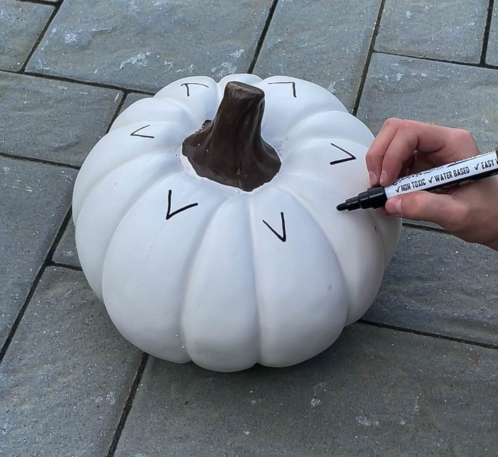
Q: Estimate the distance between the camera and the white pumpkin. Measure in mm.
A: approximately 885 millimetres
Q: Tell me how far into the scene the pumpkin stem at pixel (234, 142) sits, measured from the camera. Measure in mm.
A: approximately 901 millimetres
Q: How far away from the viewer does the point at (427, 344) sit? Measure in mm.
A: approximately 1061 millimetres
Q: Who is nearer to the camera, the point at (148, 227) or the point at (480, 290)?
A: the point at (148, 227)
